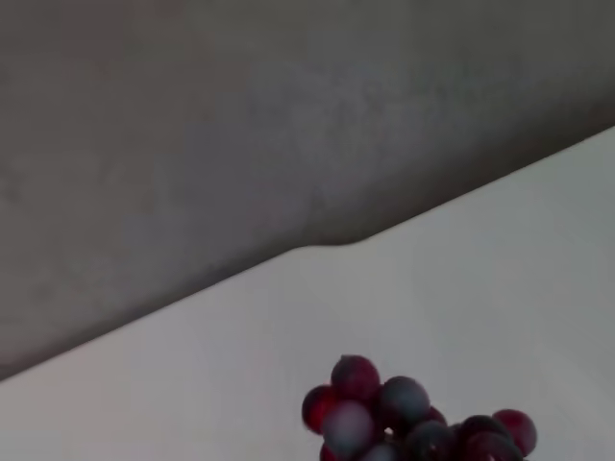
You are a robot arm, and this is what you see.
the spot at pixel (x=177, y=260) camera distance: 0.456 m
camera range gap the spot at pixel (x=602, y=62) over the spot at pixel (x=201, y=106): 0.120 m
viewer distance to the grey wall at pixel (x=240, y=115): 0.388 m
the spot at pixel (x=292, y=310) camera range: 0.449 m
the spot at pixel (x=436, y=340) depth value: 0.413 m
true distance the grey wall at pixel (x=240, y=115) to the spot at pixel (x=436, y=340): 0.206 m
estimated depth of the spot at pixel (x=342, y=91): 0.414 m
